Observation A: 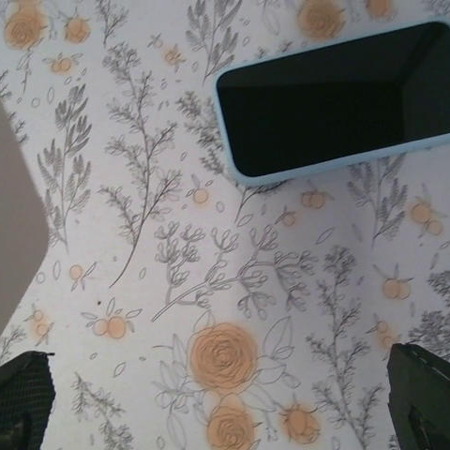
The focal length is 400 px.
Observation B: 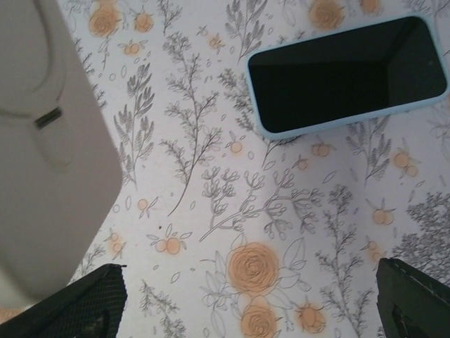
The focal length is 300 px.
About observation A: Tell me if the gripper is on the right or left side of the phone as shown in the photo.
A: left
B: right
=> A
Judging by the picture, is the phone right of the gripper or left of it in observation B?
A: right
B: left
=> A
